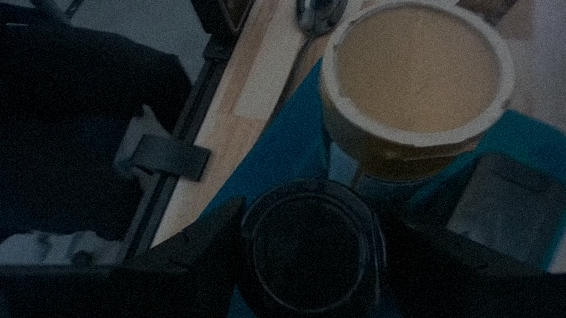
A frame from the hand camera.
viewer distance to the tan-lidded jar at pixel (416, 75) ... 90 mm
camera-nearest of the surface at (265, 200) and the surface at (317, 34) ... the surface at (265, 200)
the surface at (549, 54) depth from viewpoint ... 212 mm
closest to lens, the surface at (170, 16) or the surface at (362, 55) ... the surface at (362, 55)
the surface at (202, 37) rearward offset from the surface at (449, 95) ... 1260 mm
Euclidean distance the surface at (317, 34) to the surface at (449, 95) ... 180 mm
